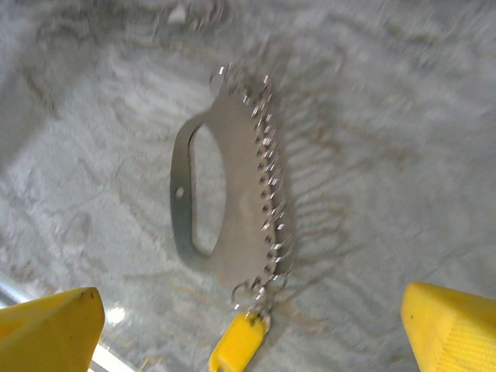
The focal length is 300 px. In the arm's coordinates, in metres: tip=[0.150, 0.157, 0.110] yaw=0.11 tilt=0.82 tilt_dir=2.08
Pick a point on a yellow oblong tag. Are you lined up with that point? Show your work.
Yellow oblong tag: at (236, 348)
Going straight down, the gripper lands at: (316, 289)
Gap right in the picture ≈ -0.051 m
Gap up in the picture ≈ -0.035 m
Picture right, in the arm's axes = (cos(yaw), sin(yaw)) = (cos(0.11), sin(0.11)) = (0.994, 0.110)
Picture up, in the arm's axes = (-sin(yaw), cos(yaw)) = (-0.110, 0.994)
Move = gap right × picture right + gap up × picture up = -0.051 × (0.994, 0.110) + (-0.035) × (-0.110, 0.994) = (-0.047, -0.040) m
Goal = tip + move = (0.150, 0.157) + (-0.047, -0.040) = (0.103, 0.117) m
Length of the move = √((-0.047)² + (-0.040)²) = 0.062 m
Lined up (within 0.02 m)? 0.062 ≥ 0.02, so no
